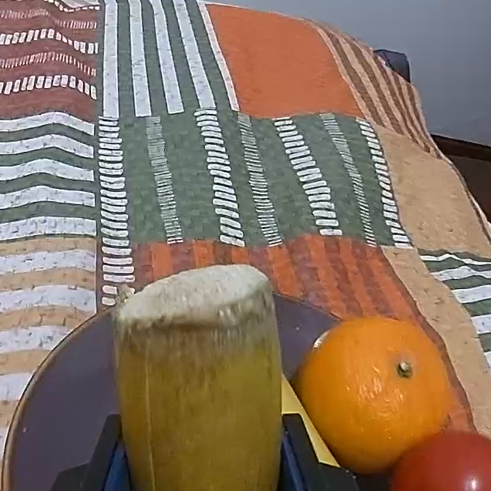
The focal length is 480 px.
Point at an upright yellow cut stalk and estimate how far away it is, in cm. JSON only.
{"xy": [201, 452], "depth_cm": 8.6}
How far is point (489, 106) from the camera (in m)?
1.555
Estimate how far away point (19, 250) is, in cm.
22.7
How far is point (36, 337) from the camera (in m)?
0.197
